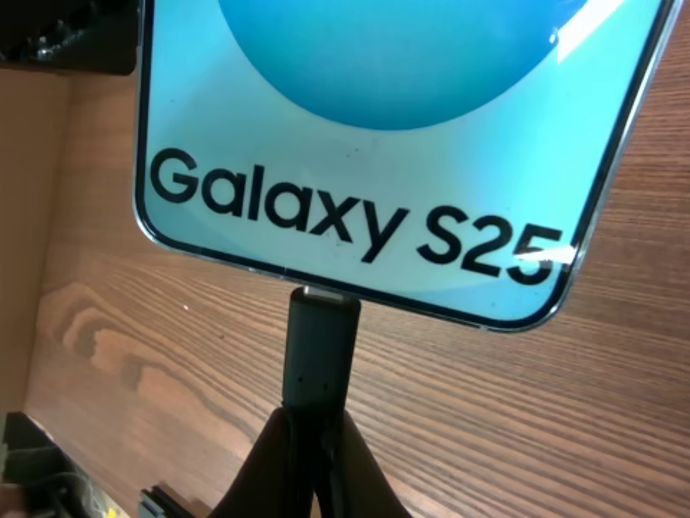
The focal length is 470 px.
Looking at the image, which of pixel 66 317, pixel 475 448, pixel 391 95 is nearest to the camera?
pixel 391 95

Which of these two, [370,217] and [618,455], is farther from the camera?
[618,455]

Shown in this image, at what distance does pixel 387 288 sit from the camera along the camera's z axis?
7.0cm

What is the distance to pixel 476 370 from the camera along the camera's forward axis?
1.010 ft

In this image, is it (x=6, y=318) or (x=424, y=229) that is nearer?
(x=424, y=229)

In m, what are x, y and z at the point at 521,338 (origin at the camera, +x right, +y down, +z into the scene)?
(0.108, 0.049, 0.294)

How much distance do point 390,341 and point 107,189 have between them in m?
0.491

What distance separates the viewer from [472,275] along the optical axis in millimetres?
67

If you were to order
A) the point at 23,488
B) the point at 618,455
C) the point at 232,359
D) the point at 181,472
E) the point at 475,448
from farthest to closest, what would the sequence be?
1. the point at 23,488
2. the point at 181,472
3. the point at 232,359
4. the point at 475,448
5. the point at 618,455

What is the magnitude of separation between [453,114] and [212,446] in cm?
46.6

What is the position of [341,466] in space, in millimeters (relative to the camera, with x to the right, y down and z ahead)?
(-1, 30, 67)

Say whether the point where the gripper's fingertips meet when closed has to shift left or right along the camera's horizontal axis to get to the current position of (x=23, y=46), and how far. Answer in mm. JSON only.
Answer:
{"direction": "left", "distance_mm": 56}

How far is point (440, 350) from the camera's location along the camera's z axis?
324 mm

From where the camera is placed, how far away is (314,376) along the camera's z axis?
83mm

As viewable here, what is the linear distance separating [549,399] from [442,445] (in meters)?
0.078

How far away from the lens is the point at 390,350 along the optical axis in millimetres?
346

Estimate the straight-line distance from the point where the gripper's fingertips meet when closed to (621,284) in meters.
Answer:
0.235

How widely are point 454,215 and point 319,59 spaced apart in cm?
2.8

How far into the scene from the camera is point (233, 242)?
71 millimetres

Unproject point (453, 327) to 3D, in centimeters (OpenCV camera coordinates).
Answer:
(7.2, 4.6, 32.0)

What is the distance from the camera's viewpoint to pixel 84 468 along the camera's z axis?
61.1cm

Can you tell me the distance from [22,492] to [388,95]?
123.15 inches

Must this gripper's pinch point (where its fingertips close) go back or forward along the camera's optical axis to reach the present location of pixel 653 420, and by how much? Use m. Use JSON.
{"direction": "forward", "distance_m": 0.158}

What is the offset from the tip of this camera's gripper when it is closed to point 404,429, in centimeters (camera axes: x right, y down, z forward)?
(4.9, 8.6, 24.0)

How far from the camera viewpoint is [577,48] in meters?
0.059

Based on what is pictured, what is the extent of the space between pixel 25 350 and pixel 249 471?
870mm

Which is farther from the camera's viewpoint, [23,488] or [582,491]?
[23,488]
